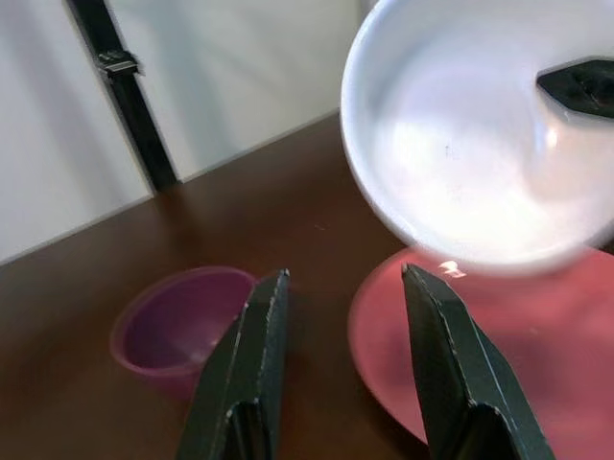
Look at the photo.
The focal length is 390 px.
1. What is the distance between pixel <470, 329> and pixel <164, 310>, measured point to point in m?
Straight line: 0.258m.
2. Report the depth value at pixel <164, 310>. Answer in m.
It's 0.291m away.
3. How much is the distance from pixel <430, 148> to pixel <512, 125> in m?
Estimated: 0.043m.
4. Which of pixel <470, 329> and pixel <430, 148> is the camera farther from?
Probably pixel <430, 148>.
5. Please estimate how far pixel <488, 211> lies from pixel <405, 111>. Answer in m.
Roughly 0.064m in a straight line.
6. Tell me how far into the scene pixel <488, 211> sits, measured from the camera. Answer in m.
Depth: 0.187m.
7. distance from camera to pixel <244, 363> in m?
Pixel <244, 363> sits about 0.073m away.
